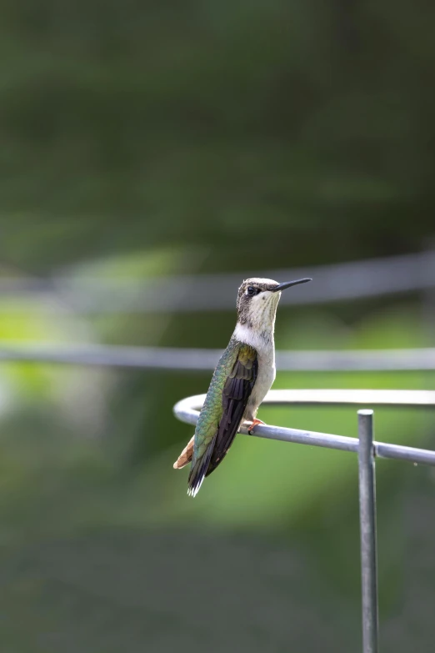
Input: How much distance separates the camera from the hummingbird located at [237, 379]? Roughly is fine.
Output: 419 mm from the camera.
